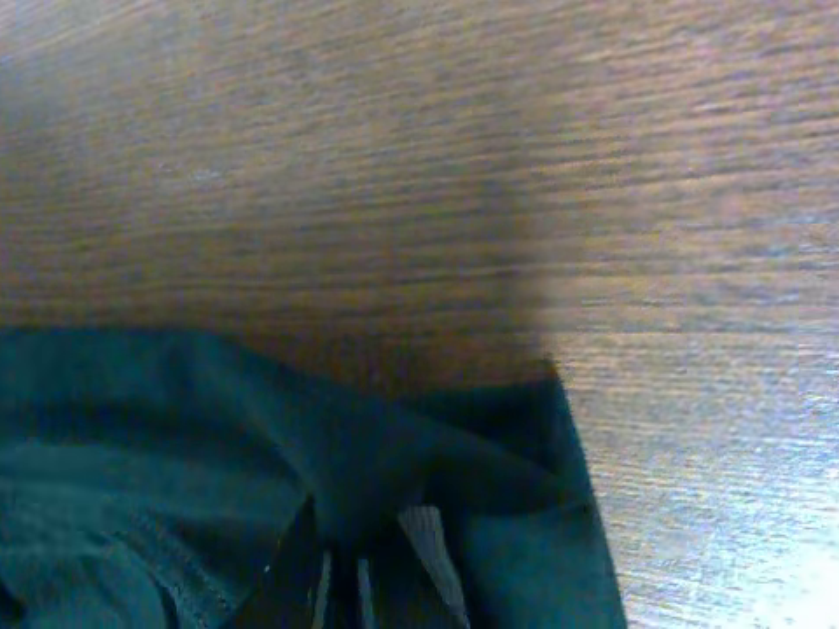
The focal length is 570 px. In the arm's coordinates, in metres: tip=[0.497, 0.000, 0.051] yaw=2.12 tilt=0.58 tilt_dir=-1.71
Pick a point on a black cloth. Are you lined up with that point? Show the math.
Black cloth: at (142, 472)
Where the gripper would land: (439, 441)
Offset right in the picture ≈ -0.104 m
Offset up in the picture ≈ -0.027 m
Picture right, in the arm's axes = (cos(yaw), sin(yaw)) = (cos(2.12), sin(2.12)) = (-0.522, 0.853)
Picture up, in the arm's axes = (-sin(yaw), cos(yaw)) = (-0.853, -0.522)
Move = offset right × picture right + offset up × picture up = -0.104 × (-0.522, 0.853) + (-0.027) × (-0.853, -0.522) = (0.077, -0.075) m
Goal = tip + move = (0.497, 0.000) + (0.077, -0.075) = (0.574, -0.075) m
Distance to move = √(0.077² + (-0.075)²) = 0.107 m
Lined up (within 0.02 m)? 0.107 ≥ 0.02, so no
